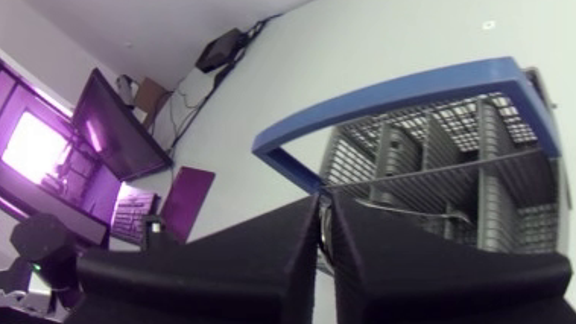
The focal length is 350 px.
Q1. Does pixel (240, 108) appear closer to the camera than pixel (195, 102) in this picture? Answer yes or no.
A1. Yes

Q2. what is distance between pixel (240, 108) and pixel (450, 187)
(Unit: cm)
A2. 69.5

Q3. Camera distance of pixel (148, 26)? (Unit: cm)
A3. 151.2

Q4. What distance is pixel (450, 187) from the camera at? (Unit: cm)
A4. 25.7

